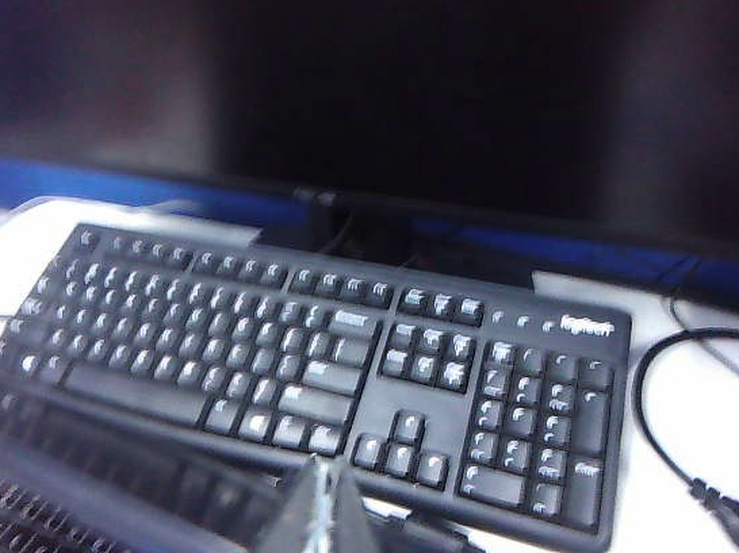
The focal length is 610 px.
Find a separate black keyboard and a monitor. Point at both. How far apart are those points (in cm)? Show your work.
Separate black keyboard: pixel (467, 394), depth ~ 37.9 cm
Monitor: pixel (585, 72), depth ~ 27.9 cm
Gap across the image ~ 17.7 cm
Depth gap = 37.9 - 27.9 = 10.0 cm
Total distance = sqrt(gap across the image**2 + depth gap**2) = sqrt(17.7**2 + 10.0**2) = 20.3 cm
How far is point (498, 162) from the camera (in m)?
0.324
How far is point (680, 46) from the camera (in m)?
0.259
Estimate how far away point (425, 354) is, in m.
0.395
